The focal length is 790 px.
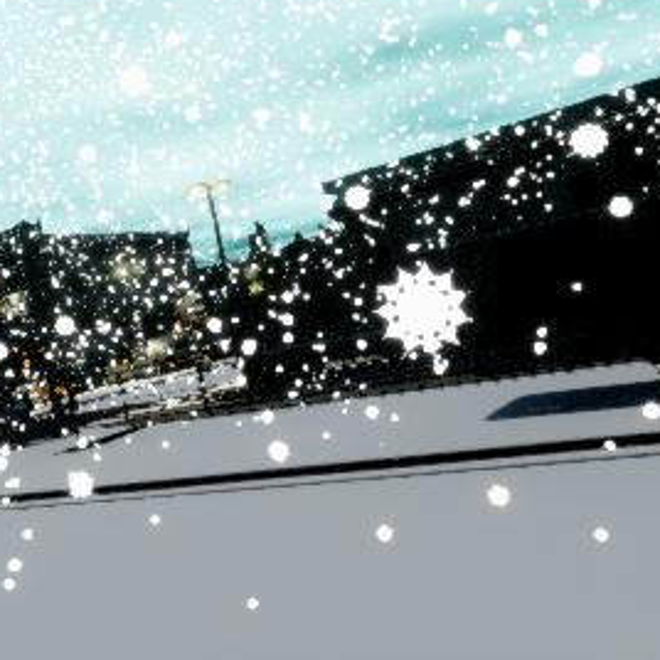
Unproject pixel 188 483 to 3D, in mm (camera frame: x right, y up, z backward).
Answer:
(-3115, -3180, -16846)

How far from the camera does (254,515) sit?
13649 mm

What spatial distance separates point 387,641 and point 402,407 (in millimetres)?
14642

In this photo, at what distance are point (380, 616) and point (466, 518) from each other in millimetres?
3173

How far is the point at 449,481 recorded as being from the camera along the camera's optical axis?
13577mm

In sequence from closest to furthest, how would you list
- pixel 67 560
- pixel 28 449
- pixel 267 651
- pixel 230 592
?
pixel 267 651 < pixel 230 592 < pixel 67 560 < pixel 28 449

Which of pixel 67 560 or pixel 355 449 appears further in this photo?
pixel 355 449

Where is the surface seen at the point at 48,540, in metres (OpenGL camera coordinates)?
(-5.35, -3.88, -14.63)

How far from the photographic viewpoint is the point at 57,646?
9.19 m

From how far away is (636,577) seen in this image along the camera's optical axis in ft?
27.7

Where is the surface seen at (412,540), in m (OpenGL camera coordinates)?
(0.95, -2.65, -10.82)

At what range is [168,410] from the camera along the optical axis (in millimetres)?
32956

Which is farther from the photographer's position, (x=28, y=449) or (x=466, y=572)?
(x=28, y=449)

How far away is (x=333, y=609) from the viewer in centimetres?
891

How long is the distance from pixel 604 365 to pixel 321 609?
49.9 feet

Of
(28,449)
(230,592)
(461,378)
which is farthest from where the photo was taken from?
(28,449)

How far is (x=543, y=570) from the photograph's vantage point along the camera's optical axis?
29.8 feet

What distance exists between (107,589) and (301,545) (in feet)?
9.03

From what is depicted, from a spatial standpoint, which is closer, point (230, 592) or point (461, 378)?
point (230, 592)

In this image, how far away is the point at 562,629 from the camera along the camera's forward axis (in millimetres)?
7591

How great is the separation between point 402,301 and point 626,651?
672 centimetres

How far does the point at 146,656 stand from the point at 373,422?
1146 cm

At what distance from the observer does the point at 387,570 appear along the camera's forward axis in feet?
32.4
